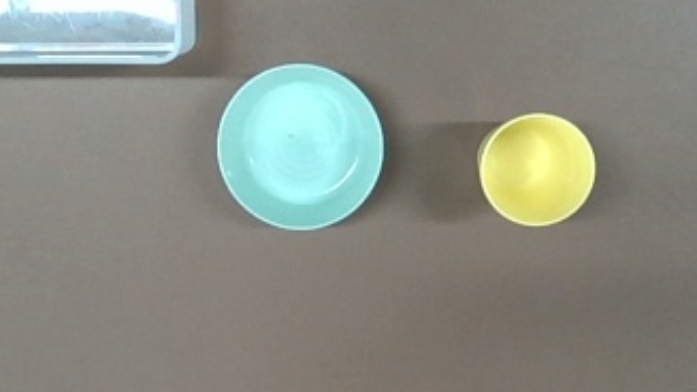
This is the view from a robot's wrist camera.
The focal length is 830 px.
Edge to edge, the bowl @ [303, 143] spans 124 millimeters.
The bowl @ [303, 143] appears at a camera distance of 637 millimeters.
